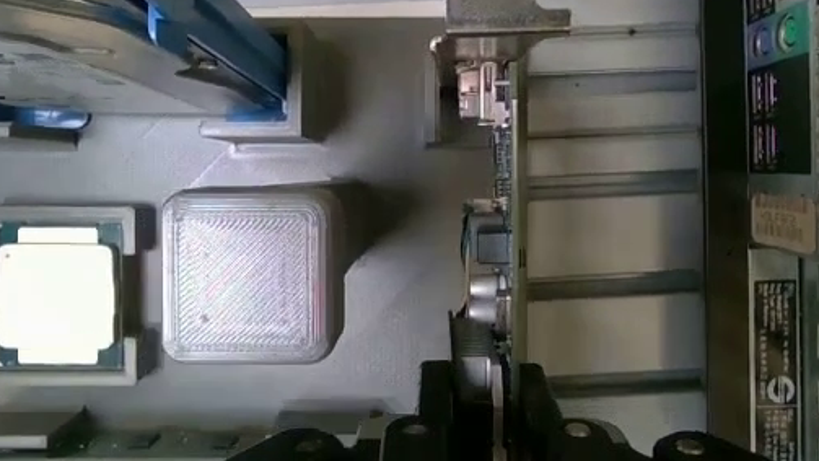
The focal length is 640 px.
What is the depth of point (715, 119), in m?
0.23
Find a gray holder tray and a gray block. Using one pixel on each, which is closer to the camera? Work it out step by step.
Gray holder tray: at (378, 194), depth ~ 24.1 cm
Gray block: at (251, 276), depth ~ 10.2 cm
Compare the depths: 10.2 < 24.1
Closer: gray block
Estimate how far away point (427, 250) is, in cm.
24.1
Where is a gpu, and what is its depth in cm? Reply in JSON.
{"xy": [502, 227], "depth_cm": 14.6}
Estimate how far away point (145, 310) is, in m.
0.24
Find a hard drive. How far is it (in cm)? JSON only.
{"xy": [93, 15], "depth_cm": 10.9}
